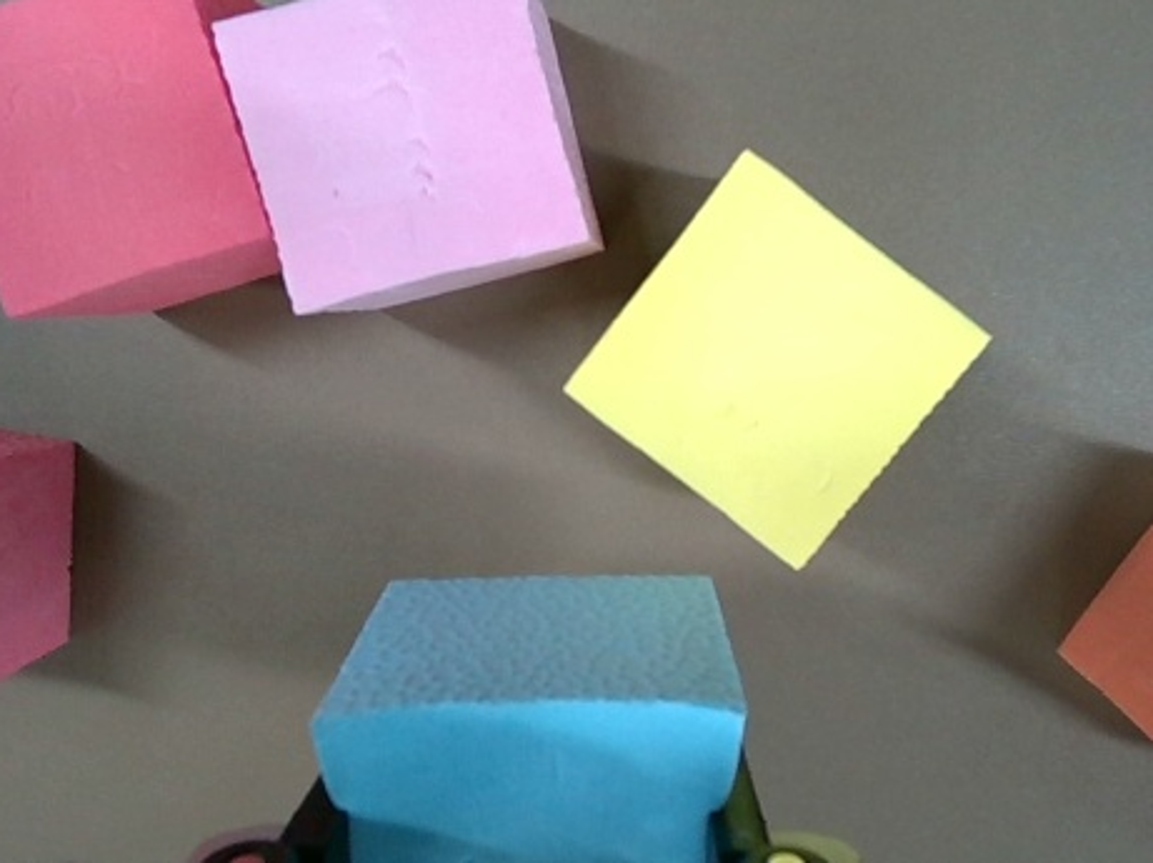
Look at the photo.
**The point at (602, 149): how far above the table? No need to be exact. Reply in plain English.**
Relative to the table, the height of the point at (602, 149) is 0 in.

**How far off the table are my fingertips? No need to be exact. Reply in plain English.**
To bring its tips level with the table, the hand must descend 4 in.

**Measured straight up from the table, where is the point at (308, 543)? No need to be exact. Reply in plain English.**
Relative to the table, the height of the point at (308, 543) is 0 in.

